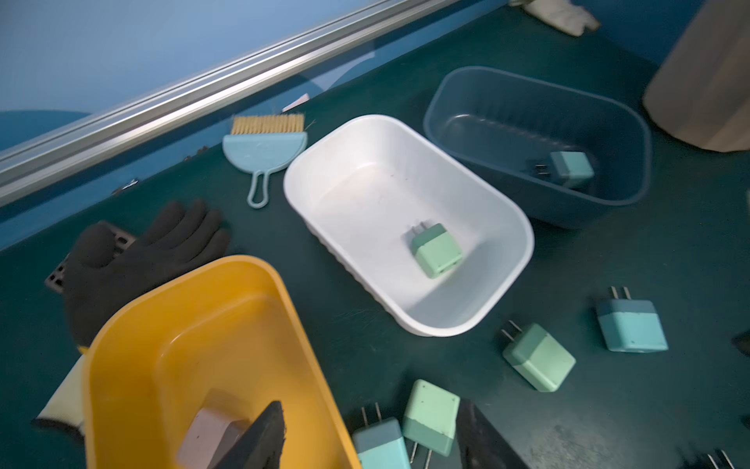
vector from the fingertips to the black glove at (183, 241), camera axes (x right, y down, z forward), in metres?
(-0.210, -0.060, 0.199)

pos of the blue plug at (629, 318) relative to cam, x right, y down, z forward, in metres
(0.247, 0.060, 0.249)

